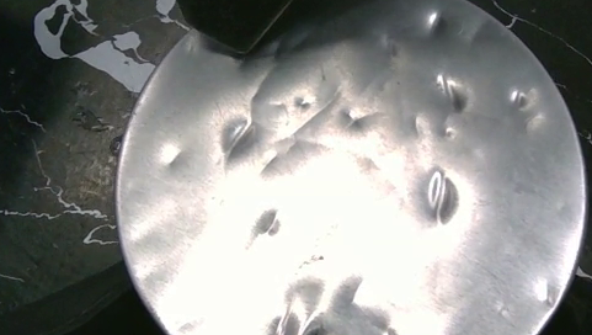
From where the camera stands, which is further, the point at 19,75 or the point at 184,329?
the point at 19,75

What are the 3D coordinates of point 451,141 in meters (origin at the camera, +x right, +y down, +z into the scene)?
(0.027, -0.005, 0.090)

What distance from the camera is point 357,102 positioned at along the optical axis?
0.309 feet

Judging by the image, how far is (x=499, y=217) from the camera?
0.279ft

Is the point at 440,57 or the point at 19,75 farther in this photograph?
the point at 19,75

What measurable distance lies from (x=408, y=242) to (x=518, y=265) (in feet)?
0.060

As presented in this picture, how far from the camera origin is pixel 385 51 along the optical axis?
0.097m

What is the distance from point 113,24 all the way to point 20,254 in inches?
3.04

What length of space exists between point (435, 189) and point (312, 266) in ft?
0.079

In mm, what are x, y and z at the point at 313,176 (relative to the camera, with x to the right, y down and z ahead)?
(3, 2, 90)

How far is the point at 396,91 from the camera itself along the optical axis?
9.4 cm

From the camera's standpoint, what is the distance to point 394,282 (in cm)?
8.3

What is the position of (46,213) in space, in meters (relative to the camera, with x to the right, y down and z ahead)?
(-0.071, 0.013, 0.161)

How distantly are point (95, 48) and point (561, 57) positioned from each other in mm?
153

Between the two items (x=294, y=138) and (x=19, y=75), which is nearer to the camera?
(x=294, y=138)

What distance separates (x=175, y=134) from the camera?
95mm

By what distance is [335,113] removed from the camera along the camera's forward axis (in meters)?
0.094

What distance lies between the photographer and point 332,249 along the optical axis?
0.281ft

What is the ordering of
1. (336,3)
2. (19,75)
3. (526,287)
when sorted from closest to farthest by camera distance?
(526,287)
(336,3)
(19,75)

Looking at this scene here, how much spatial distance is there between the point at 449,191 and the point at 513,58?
30mm

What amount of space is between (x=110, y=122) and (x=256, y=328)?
0.108m

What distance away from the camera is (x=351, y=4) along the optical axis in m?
0.102

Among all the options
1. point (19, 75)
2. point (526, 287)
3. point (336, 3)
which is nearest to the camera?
point (526, 287)
